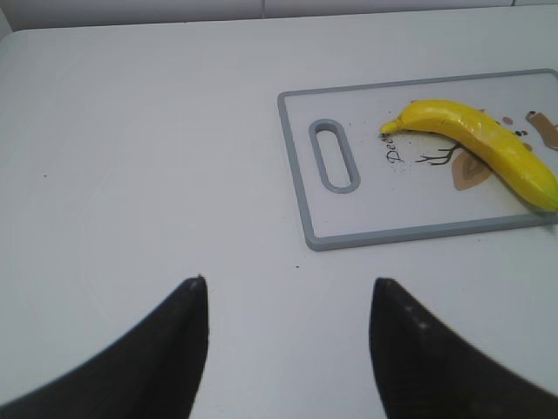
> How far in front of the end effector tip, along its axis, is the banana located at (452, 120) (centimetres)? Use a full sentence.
The approach depth from the fingertips to the banana located at (452, 120) is about 35.4 centimetres.
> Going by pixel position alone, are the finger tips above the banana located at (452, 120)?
No.
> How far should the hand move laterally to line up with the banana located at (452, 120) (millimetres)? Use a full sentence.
The lateral shift required before the jaws line up with the banana located at (452, 120) is 175 millimetres to the right.
